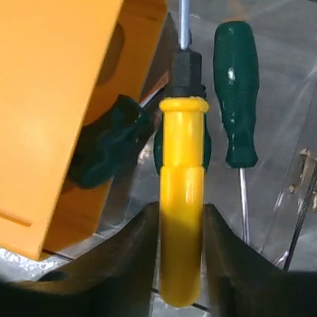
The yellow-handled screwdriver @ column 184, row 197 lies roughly 19 millimeters from the fingertips.
